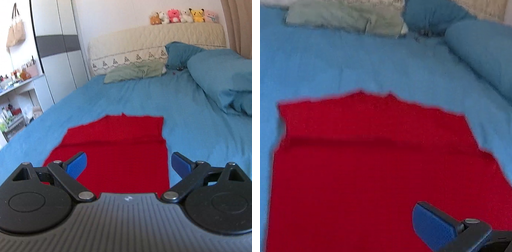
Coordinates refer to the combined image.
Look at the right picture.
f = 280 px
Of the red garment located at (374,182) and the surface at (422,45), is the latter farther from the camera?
yep
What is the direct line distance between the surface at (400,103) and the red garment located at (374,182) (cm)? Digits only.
30.6
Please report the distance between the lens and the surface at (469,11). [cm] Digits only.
171.2
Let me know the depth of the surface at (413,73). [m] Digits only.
0.972
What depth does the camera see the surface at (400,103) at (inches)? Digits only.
27.5
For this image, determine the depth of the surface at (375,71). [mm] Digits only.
905
